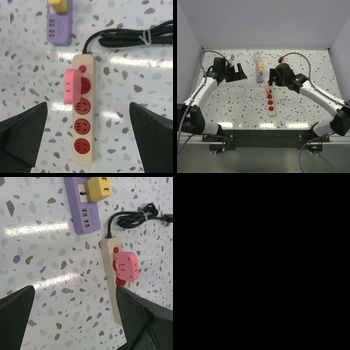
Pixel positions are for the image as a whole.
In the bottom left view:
Projected onto the approach axis, the distance from the fingertips to the yellow plug at pixel (98, 189) comes to 18.7 centimeters.
From the end effector fingertips to the pink plug at pixel (126, 266) it is 19.3 centimeters.
Projected onto the approach axis, the distance from the fingertips to the purple power strip at pixel (82, 212) comes to 18.5 centimeters.
